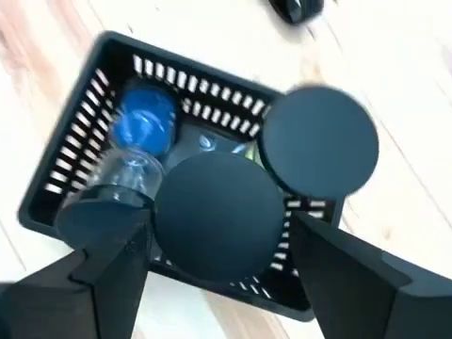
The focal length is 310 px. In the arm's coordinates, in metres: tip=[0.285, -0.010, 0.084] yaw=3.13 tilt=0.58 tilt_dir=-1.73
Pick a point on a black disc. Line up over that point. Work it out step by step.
Black disc: pixel (217, 201)
Spot straight below the gripper: (222, 222)
Offset right in the picture ≈ -0.002 m
Offset up in the picture ≈ 0.008 m
Picture right, in the arm's axes = (cos(yaw), sin(yaw)) = (cos(3.13), sin(3.13)) = (-1.000, 0.012)
Picture up, in the arm's axes = (-sin(yaw), cos(yaw)) = (-0.012, -1.000)
Move = offset right × picture right + offset up × picture up = -0.002 × (-1.000, 0.012) + 0.008 × (-0.012, -1.000) = (0.002, -0.008) m
Target = tip + move = (0.285, -0.010) + (0.002, -0.008) = (0.287, -0.018) m
Distance to move = √(0.002² + (-0.008)²) = 0.008 m
Lined up before moving (within 0.02 m)? 0.008 < 0.02, so yes
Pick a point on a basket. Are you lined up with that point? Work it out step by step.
Basket: pixel (224, 100)
Spot straight below the gripper: (222, 222)
Offset right in the picture ≈ 0.014 m
Offset up in the picture ≈ 0.076 m
Picture right, in the arm's axes = (cos(yaw), sin(yaw)) = (cos(3.13), sin(3.13)) = (-1.000, 0.012)
Picture up, in the arm's axes = (-sin(yaw), cos(yaw)) = (-0.012, -1.000)
Move = offset right × picture right + offset up × picture up = 0.014 × (-1.000, 0.012) + 0.076 × (-0.012, -1.000) = (-0.015, -0.076) m
Target = tip + move = (0.285, -0.010) + (-0.015, -0.076) = (0.270, -0.086) m
Distance to move = √((-0.015)² + (-0.076)²) = 0.077 m
Lined up (within 0.02 m)? 0.077 ≥ 0.02, so no
